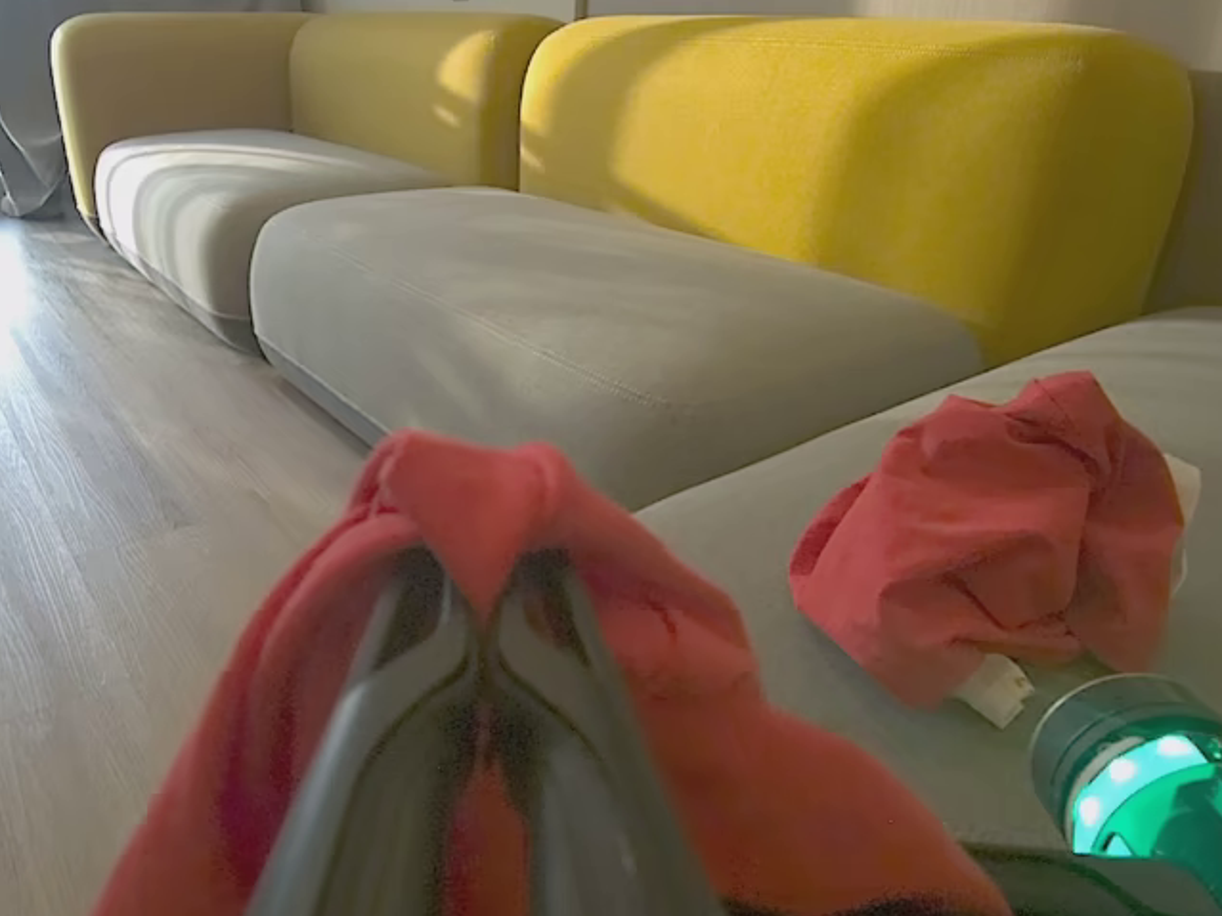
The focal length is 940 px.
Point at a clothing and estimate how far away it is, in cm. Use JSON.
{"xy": [995, 549], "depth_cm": 44.5}
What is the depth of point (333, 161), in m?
2.042
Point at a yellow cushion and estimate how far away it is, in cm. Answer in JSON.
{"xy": [943, 157], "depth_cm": 115.0}
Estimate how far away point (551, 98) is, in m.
1.799
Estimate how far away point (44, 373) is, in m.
1.896
